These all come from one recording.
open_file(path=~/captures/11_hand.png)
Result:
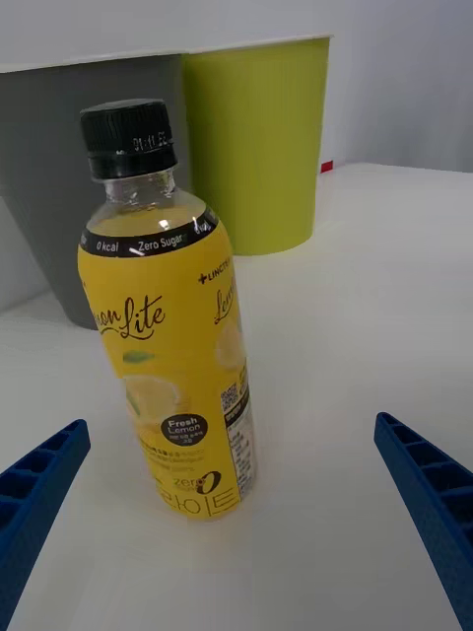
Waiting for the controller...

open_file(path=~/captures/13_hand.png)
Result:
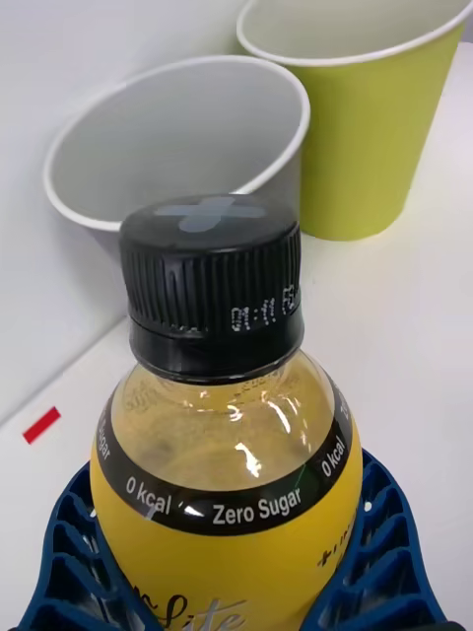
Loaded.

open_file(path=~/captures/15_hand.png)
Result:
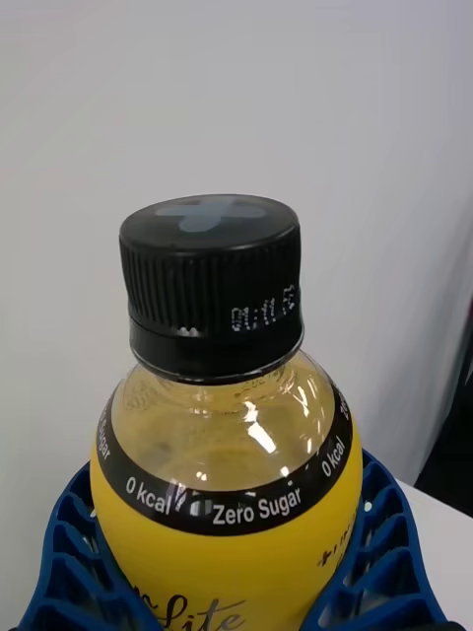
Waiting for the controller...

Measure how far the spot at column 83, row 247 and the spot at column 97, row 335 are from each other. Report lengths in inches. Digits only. 2.6
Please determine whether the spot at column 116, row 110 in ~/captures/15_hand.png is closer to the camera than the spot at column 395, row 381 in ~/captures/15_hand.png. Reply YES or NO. YES.
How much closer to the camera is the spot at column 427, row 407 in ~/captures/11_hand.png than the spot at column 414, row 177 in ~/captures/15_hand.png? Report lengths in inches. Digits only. 10.9
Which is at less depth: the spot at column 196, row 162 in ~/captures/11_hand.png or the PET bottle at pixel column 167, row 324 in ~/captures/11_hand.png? PET bottle at pixel column 167, row 324 in ~/captures/11_hand.png
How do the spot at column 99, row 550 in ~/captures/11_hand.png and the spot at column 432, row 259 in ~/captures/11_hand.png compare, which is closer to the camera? spot at column 99, row 550 in ~/captures/11_hand.png
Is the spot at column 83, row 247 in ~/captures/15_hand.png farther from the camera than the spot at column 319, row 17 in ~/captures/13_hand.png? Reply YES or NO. NO.
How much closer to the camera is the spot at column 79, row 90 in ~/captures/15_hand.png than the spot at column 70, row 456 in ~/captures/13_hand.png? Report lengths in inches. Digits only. 7.2
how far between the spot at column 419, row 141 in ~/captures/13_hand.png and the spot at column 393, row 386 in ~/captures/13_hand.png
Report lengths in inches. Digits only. 10.0
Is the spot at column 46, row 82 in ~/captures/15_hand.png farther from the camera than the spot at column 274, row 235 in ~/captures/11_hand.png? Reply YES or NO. NO.
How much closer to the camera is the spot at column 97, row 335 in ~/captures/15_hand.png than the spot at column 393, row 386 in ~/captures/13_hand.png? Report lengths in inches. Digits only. 4.0
